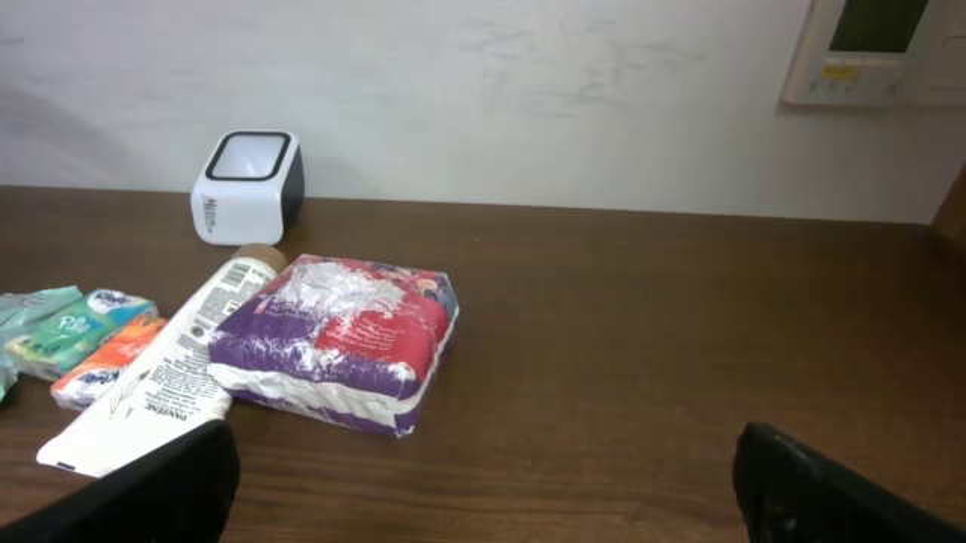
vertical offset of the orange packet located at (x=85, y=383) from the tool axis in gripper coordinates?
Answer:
Go 4.6 in down.
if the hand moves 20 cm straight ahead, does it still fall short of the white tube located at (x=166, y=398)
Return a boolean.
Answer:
false
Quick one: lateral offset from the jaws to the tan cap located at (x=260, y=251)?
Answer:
About 7.2 in to the left, I think.
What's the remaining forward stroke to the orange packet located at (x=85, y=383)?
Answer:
Estimated 6.7 in.
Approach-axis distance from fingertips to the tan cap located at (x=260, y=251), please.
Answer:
11.8 in ahead.
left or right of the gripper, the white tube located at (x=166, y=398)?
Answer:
Left, I think.
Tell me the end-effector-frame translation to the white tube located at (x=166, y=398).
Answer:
It's 7.0 in to the left, 4.4 in down and 5.8 in forward.
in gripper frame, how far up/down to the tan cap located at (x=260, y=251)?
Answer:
For the arm to point straight at the tan cap located at (x=260, y=251), its up/down shift in the gripper's own frame is 3.2 in down.
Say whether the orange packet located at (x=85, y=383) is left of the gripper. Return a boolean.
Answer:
true
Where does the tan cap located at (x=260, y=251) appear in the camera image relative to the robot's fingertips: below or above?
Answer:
The tan cap located at (x=260, y=251) appears above the robot's fingertips in the camera image.
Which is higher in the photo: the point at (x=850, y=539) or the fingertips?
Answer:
The fingertips are higher in the photo.
